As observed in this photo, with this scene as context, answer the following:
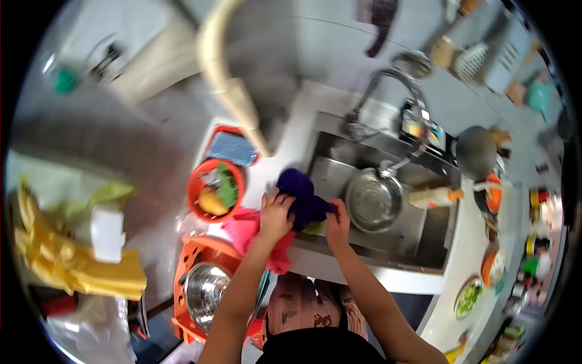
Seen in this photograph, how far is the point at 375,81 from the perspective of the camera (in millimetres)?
339

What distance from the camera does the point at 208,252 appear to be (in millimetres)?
656

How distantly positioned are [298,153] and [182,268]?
0.59 meters

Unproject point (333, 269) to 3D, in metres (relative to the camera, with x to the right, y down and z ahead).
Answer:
(0.134, 0.271, 0.536)

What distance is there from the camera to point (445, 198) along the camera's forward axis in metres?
0.52

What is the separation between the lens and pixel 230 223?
52.2 cm

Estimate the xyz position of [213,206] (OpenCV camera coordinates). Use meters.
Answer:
(-0.225, 0.067, 0.504)

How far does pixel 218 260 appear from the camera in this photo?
653mm

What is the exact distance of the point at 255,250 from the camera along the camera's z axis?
1.261ft

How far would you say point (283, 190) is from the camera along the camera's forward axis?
0.52m

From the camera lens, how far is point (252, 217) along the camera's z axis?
52.3 centimetres

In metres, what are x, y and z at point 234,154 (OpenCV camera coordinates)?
(-0.164, -0.083, 0.523)

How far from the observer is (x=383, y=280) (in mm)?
504

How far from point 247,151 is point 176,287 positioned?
0.56 m

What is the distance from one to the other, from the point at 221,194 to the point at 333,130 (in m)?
0.41

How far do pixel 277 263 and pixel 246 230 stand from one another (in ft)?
0.43

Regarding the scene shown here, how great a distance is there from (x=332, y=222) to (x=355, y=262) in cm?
10.3
